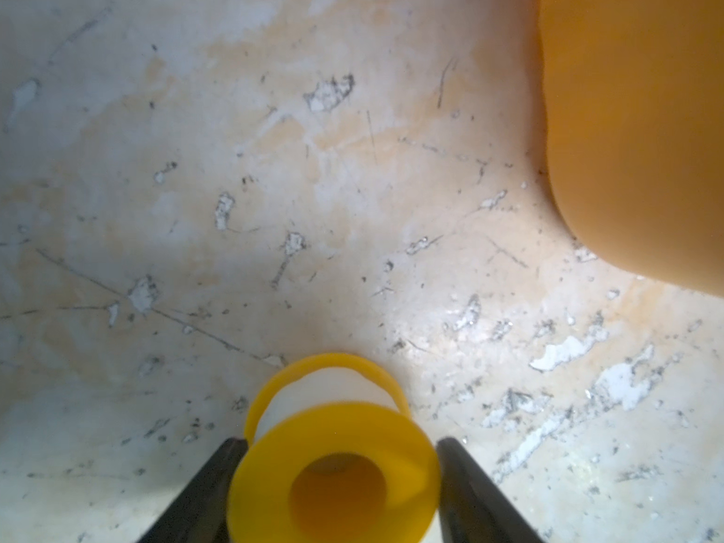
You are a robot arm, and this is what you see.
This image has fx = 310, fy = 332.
In this image, the depth of point (118,290) is roughly 0.09 m.
Judging by eye, point (525,511) is 0.12 m from the camera.
Point (52,517) is at a depth of 0.10 m.
The estimated depth of point (559,426) from the camera is 0.12 m.
Point (590,282) lies at a distance from point (473,79) of about 0.08 m.
As the crow flies, point (559,426) to point (99,119) is 0.18 m.
In the depth comparison of point (99,119) and point (590,282), the closer one is point (99,119).
From the lens, point (473,79) is about 0.10 m away.
